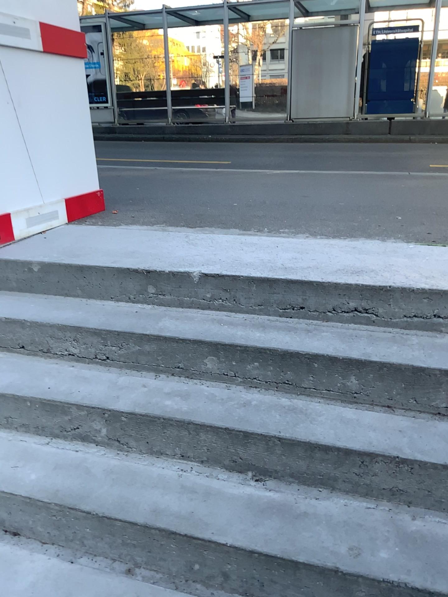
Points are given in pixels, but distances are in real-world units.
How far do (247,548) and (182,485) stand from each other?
0.30 meters

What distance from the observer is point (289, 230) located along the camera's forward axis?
2.71 m

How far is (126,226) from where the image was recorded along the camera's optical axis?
2.76 metres

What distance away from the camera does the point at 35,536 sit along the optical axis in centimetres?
159

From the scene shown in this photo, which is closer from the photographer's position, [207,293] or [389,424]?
[389,424]

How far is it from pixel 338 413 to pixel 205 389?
470mm

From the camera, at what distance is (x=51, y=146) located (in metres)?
2.90

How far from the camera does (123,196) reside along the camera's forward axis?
3744 mm

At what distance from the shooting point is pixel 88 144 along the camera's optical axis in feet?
10.9

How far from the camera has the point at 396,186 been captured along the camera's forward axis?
4.16 meters

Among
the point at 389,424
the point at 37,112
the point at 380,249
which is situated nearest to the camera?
the point at 389,424

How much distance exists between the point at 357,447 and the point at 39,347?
1.33m

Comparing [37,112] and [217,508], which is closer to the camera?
[217,508]

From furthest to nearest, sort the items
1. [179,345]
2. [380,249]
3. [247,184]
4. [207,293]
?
[247,184], [380,249], [207,293], [179,345]

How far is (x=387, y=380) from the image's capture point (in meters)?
1.68

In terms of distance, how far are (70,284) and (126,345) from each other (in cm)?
51

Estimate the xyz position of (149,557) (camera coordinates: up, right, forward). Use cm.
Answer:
(-80, -22, 149)

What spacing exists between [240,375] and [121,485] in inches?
21.7

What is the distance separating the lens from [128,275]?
219 cm

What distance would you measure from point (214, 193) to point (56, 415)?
2.38 meters

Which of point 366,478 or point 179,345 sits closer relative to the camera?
point 366,478

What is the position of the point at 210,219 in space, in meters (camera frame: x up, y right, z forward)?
(0.44, -0.08, 2.96)

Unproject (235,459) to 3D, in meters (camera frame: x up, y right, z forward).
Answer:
(-0.55, 0.04, 1.62)
